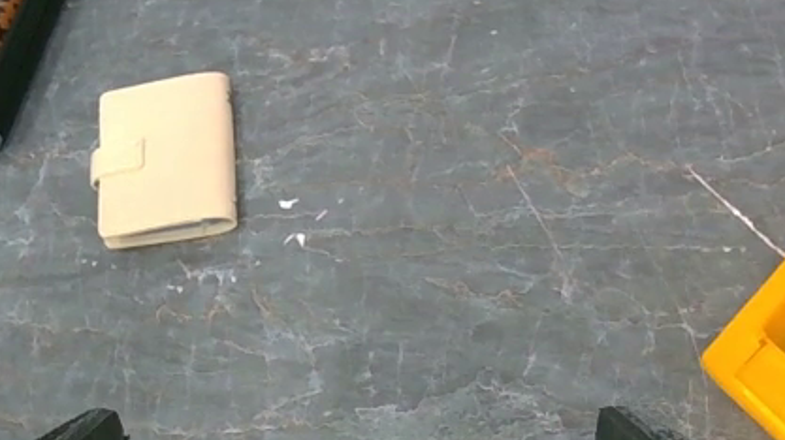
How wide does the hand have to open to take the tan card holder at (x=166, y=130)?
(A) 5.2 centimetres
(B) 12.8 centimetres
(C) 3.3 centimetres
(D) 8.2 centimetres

(D)

